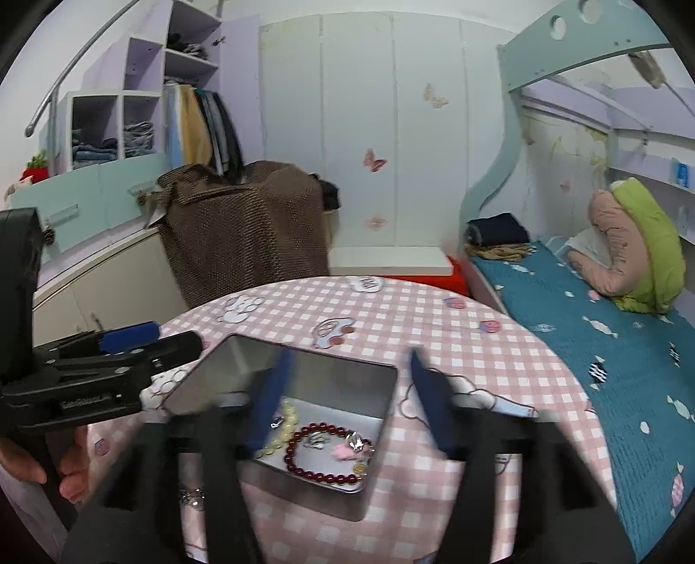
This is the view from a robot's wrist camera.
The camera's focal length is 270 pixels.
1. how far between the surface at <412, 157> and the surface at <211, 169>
1.014 m
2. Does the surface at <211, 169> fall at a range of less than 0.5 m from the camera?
No
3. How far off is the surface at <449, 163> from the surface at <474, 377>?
1.354 m
